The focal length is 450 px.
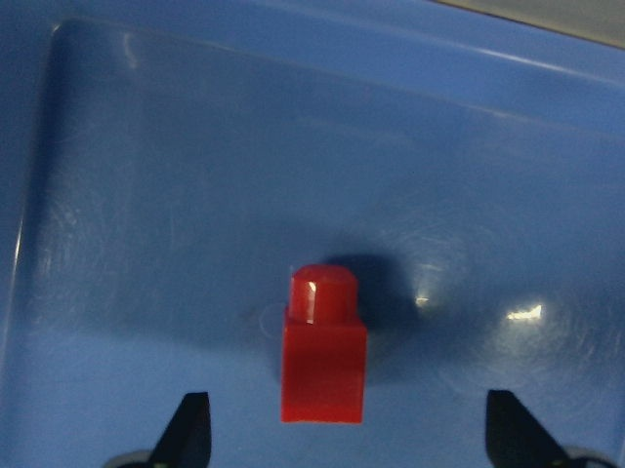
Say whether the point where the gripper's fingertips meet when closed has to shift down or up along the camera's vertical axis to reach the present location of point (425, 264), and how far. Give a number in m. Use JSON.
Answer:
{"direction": "up", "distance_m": 0.045}

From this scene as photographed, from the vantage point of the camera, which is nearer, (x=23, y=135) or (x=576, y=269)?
(x=23, y=135)

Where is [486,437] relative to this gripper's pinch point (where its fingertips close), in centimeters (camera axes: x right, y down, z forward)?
(4.3, 0.8, -1.4)

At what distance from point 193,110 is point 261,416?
136mm

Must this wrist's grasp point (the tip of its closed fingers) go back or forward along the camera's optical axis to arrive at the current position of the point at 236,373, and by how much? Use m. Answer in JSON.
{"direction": "forward", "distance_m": 0.039}

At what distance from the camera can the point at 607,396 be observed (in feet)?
0.70

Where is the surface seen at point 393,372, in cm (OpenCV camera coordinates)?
(3.4, 6.3, 20.4)

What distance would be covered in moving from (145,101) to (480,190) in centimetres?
14.7

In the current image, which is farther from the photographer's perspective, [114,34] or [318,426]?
[318,426]

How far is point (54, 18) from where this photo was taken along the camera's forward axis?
176 mm

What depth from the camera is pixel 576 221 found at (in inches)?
7.98

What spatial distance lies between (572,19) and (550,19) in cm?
1.0

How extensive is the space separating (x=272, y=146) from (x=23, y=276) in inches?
4.62

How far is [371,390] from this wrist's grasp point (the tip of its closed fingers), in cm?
4.7

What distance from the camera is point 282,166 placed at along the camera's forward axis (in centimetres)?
19.2

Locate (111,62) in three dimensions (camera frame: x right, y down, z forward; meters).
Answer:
(-0.083, -0.069, 0.183)

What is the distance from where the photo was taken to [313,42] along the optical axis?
0.18 metres

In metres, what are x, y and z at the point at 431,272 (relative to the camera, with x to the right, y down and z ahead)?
(0.051, 0.017, 0.201)

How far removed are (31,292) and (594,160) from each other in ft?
0.82

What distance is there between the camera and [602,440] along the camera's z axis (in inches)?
8.43

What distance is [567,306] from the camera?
20.6 centimetres

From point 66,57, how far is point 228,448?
0.18 metres

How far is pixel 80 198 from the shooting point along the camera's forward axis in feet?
0.61

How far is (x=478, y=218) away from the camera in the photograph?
0.20 meters

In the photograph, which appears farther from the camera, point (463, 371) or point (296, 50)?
point (463, 371)
